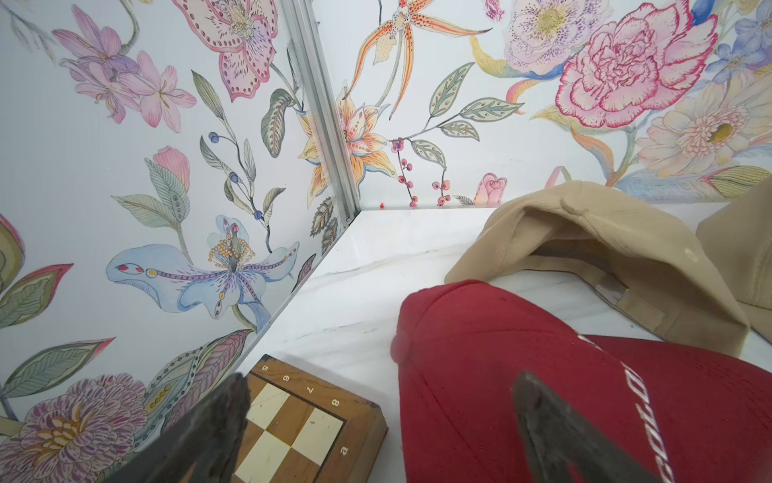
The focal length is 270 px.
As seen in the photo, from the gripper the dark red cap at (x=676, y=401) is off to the right.
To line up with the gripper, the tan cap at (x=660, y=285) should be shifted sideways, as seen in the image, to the left.
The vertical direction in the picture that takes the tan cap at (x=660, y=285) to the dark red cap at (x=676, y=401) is down.
